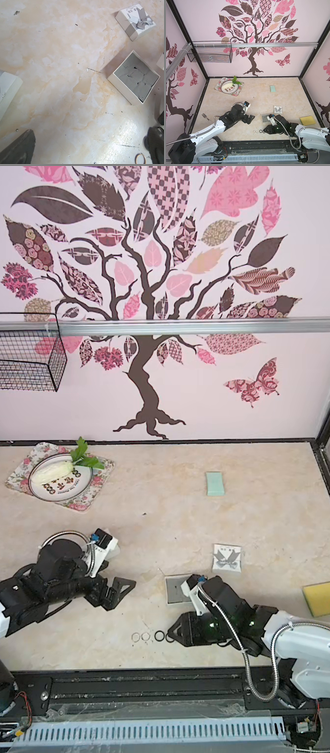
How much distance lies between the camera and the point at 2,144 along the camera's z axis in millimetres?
178

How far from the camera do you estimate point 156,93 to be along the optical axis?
0.829 feet

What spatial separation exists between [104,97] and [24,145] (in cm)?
15.9

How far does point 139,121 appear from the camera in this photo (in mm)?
226

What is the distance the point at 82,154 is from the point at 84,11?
0.28m

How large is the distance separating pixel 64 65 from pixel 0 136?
0.443 ft

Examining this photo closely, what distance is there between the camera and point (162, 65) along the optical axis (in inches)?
6.66

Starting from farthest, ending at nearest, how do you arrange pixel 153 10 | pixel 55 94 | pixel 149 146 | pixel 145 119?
pixel 153 10 > pixel 145 119 > pixel 55 94 > pixel 149 146

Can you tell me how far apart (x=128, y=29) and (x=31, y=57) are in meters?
0.23

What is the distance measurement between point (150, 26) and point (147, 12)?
0.09 metres

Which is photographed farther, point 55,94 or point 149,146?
point 55,94

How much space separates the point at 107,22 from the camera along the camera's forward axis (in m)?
0.28

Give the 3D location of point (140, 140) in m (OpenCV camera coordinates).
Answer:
(0.106, 0.097, 0.216)

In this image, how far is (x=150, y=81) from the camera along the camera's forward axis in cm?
21.9

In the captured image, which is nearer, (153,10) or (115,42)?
(115,42)

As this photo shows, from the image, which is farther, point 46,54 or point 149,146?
point 46,54

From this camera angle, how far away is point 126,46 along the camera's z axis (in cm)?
27.1

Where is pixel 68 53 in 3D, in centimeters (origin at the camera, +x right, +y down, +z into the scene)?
(-2.5, -5.4, 23.5)

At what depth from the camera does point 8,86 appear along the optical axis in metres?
0.16

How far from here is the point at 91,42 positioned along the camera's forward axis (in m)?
0.25

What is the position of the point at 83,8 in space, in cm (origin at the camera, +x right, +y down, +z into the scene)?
(0.4, -16.9, 27.6)

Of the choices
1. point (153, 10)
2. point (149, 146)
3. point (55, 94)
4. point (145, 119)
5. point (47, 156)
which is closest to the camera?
point (149, 146)

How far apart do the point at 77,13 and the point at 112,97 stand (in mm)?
196
